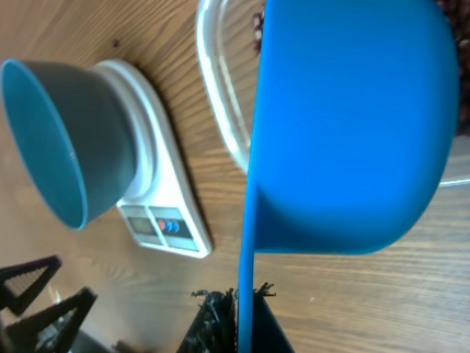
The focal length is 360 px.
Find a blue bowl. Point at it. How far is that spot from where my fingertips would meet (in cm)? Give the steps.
Where the fingertips would meet: pixel (243, 312), depth ≈ 9.5 cm
Blue bowl: pixel (66, 117), depth ≈ 27.5 cm
Forward = object depth − fingertip depth = 27.5 − 9.5 = 18.0 cm
Right of the fingertips ≈ -13.9 cm
Down from the fingertips ≈ -8.4 cm
Distance = √(forward² + right² + down²) = √(18.0² + (-13.9)² + (-8.4)²) = 24.2 cm
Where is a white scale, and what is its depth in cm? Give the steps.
Pixel: (158, 208)
Edges: (107, 61), (173, 253)
Apparent span = √((173 − 107)² + (253 − 61)²) = 203 px
Real span ≈ 21.7 cm
Depth = focal length × real span ÷ apparent span = 360 × 21.7 ÷ 203 = 38.5 cm
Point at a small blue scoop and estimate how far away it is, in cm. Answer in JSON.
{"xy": [363, 156], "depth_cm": 10.1}
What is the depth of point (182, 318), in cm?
49.1
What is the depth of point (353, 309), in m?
0.28
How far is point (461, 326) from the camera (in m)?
0.22
